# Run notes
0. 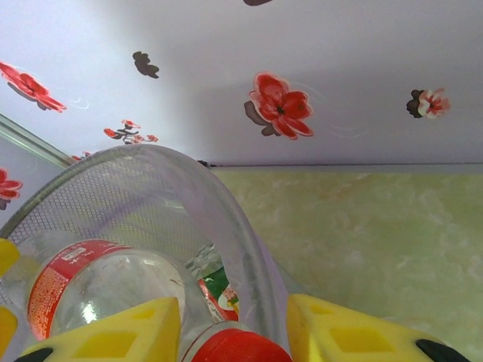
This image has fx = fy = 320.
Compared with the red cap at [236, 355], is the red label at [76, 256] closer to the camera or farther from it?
Farther
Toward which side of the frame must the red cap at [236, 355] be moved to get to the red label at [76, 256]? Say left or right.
Left
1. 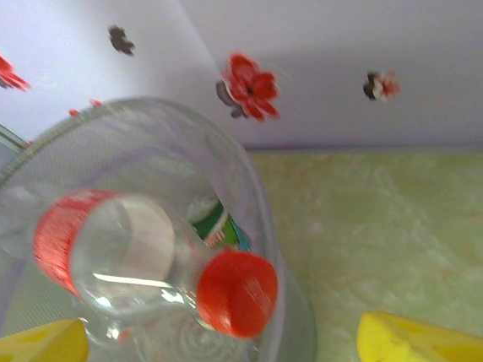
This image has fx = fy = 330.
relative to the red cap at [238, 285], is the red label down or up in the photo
Up
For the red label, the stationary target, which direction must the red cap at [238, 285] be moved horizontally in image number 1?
Left
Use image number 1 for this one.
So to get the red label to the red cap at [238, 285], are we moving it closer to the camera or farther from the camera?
Closer
